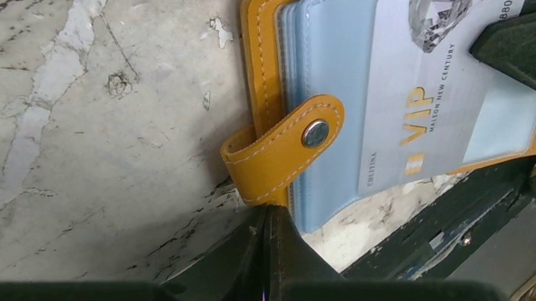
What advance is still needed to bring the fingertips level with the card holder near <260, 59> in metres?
0.011 m

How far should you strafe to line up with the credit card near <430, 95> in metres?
Right 0.064 m

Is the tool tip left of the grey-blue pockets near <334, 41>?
Yes

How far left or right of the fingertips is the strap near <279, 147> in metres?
Right 0.005 m

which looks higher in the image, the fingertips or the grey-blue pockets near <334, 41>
The grey-blue pockets near <334, 41>

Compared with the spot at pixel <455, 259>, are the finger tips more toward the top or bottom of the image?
Top

